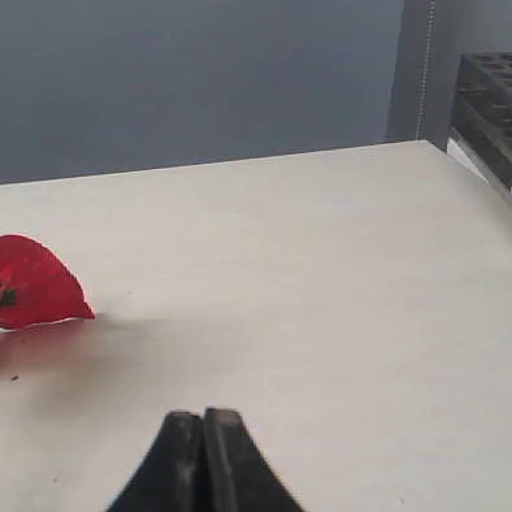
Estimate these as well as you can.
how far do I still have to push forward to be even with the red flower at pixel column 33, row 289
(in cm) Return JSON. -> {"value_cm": 28.5}
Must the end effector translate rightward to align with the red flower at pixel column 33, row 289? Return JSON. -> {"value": false}
